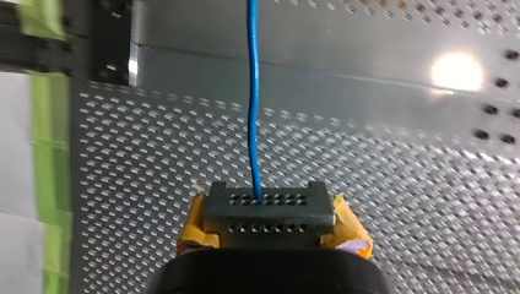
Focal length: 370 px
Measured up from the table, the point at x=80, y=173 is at 0.00 metres.
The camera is 0.43 metres above the table.
